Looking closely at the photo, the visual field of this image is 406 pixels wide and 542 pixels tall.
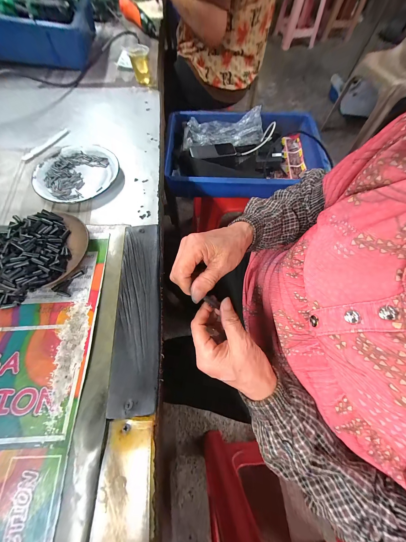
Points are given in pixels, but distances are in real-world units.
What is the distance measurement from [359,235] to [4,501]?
39.2cm

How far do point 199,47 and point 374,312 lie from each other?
3.223ft

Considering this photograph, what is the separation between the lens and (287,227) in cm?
29.5

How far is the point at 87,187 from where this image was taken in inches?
12.34

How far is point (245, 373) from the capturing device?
7.53 inches

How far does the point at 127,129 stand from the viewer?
38.9 centimetres

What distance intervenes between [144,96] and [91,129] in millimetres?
169

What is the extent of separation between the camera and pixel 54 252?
0.799 feet

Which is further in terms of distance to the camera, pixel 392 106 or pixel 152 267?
pixel 392 106

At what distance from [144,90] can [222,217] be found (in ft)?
1.544

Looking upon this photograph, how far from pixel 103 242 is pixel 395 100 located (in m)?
1.693

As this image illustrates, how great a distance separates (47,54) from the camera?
0.483 meters

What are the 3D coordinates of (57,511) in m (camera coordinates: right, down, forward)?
(-0.122, 0.202, 0.153)

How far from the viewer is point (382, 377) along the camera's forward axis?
14.6 centimetres

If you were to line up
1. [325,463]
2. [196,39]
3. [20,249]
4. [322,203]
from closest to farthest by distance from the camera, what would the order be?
[325,463] < [20,249] < [322,203] < [196,39]

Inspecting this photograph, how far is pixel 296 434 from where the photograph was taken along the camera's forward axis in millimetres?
184

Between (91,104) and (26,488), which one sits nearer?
(26,488)

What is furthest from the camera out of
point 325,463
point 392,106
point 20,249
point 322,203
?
point 392,106

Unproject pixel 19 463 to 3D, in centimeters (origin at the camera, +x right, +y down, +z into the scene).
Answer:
(-16.9, 17.8, 16.8)

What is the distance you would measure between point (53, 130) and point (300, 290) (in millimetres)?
549

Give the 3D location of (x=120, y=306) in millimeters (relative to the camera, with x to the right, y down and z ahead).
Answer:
(-98, 42, 218)

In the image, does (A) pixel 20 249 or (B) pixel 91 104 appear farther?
(B) pixel 91 104

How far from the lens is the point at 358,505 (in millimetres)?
176
